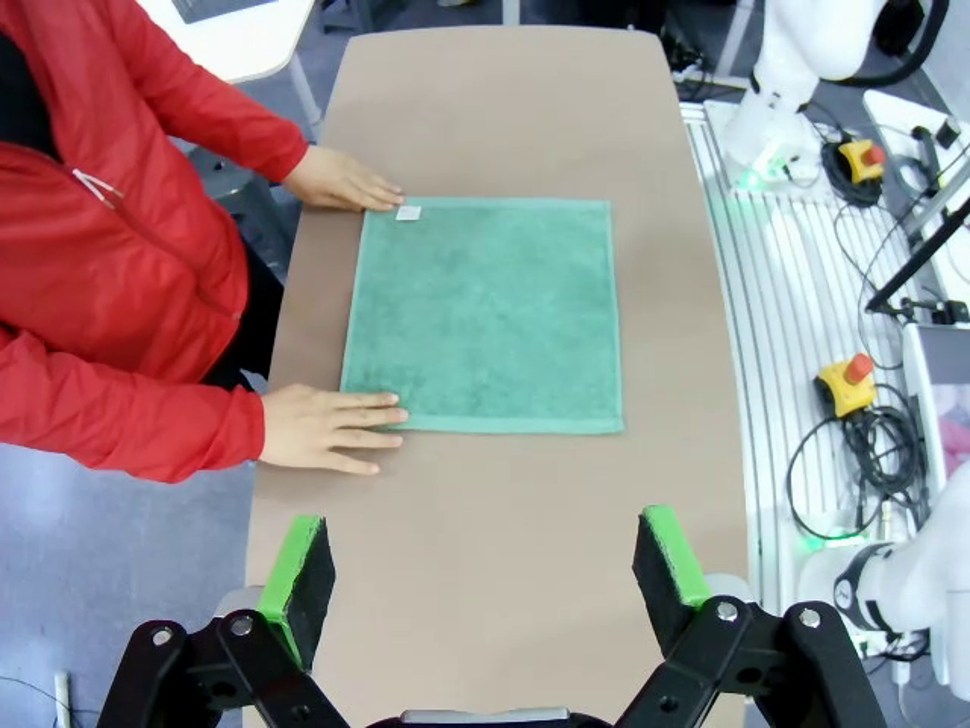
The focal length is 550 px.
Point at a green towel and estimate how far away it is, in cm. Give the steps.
Location: (485, 317)
Opposite edges: (350, 314), (616, 317)
Size in the image = sqrt((616 - 350)^2 + (317 - 314)^2) = 266 px
True size ≈ 34.7 cm
Depth = focal length * true size / size in the image = 550 * 34.7 / 266 = 71.7 cm
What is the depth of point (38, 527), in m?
1.494
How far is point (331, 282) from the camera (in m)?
0.728
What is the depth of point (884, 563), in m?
0.505
